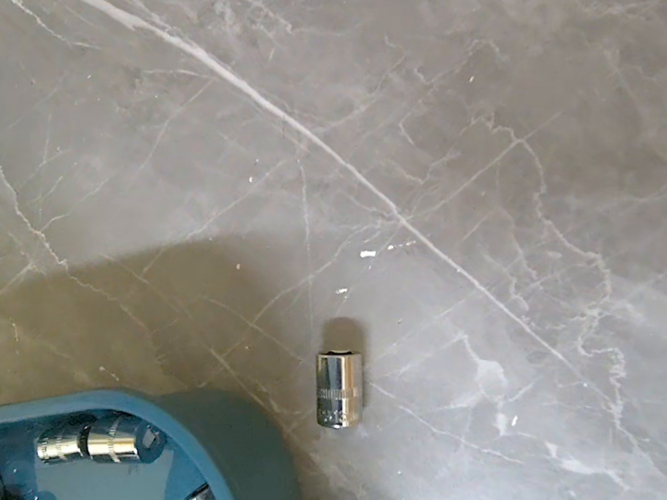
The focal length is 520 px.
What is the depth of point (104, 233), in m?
0.249
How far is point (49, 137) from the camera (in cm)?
25.9
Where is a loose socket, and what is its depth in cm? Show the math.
Location: (339, 387)
Edges: (339, 351), (339, 428)
Span in pixels = 428 - 351 = 77 px
Actual span ~ 2.9 cm
Distance = focal length * actual span / span in pixels = 520 * 2.9 / 77 = 19.6 cm
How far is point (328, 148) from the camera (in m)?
0.213
